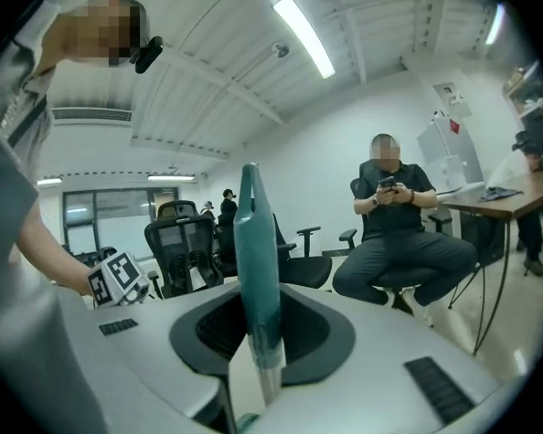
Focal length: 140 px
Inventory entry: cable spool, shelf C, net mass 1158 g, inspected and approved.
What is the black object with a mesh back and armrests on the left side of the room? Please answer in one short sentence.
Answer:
It is an office chair.
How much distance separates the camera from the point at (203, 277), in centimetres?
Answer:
Roughly 92 cm
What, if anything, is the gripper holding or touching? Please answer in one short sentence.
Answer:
The gripper is holding a slender teal object with a tapered top.
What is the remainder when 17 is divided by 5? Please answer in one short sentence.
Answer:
The remainder is 2.
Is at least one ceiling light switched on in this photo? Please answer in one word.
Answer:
Yes
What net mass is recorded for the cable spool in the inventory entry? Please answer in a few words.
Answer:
1158 g
